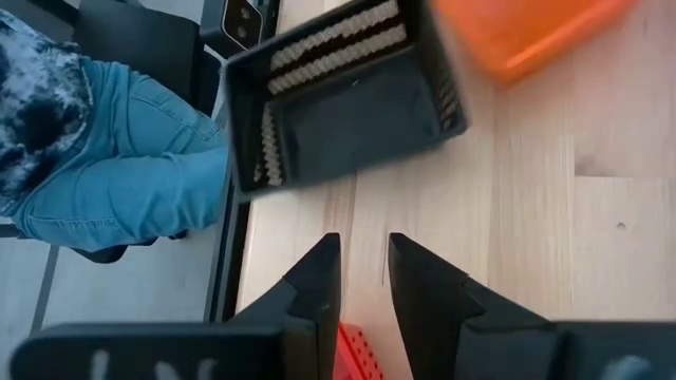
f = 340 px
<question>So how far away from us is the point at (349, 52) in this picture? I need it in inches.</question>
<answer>Approximately 10 in.</answer>
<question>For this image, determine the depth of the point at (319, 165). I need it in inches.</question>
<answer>The point at (319, 165) sits about 11 in away.</answer>
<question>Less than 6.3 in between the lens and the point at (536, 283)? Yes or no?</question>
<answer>no</answer>
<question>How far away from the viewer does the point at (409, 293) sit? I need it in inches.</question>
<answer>3 in from the camera.</answer>
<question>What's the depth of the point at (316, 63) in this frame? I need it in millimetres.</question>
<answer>Maybe 265 mm.</answer>
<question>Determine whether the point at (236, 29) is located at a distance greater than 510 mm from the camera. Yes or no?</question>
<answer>no</answer>
